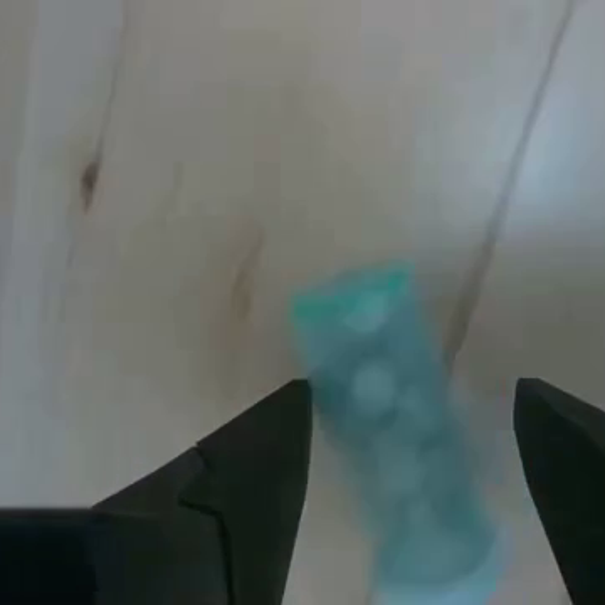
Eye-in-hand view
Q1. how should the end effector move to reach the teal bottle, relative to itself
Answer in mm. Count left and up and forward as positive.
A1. [+5, -8, +3]

